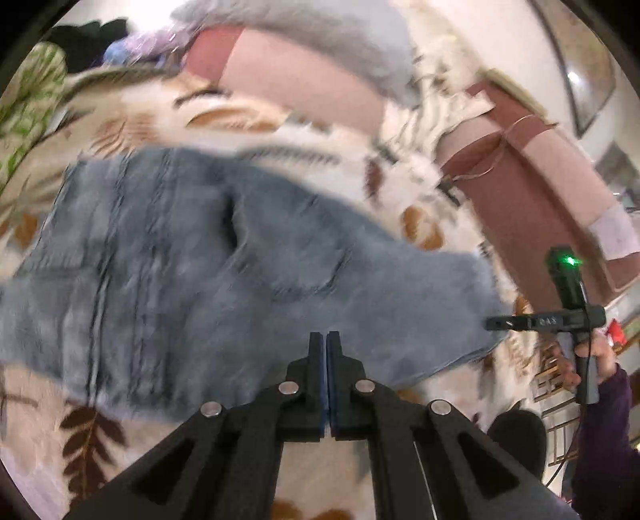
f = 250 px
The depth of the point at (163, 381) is 4.2 inches.
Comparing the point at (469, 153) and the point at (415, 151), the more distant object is the point at (469, 153).
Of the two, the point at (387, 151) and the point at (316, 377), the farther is the point at (387, 151).
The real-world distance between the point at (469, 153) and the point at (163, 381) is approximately 40.1 inches.
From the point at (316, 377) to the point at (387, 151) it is 25.6 inches.
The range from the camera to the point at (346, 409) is 2.8 inches.
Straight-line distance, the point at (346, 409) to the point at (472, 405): 11.4 inches.
